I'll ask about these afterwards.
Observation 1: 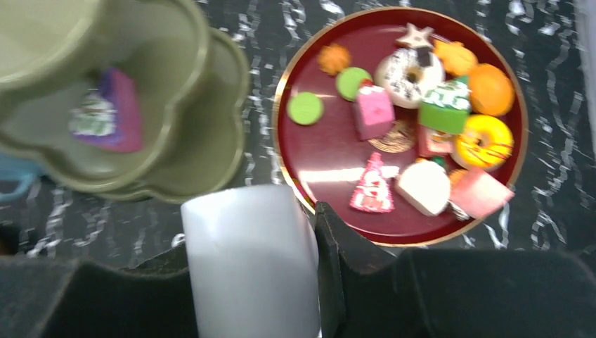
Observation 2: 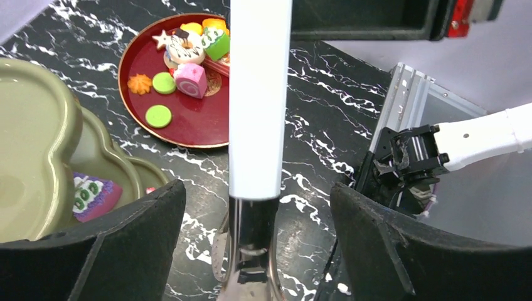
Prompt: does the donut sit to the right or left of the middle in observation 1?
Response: Right

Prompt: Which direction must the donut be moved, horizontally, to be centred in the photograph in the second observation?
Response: Right

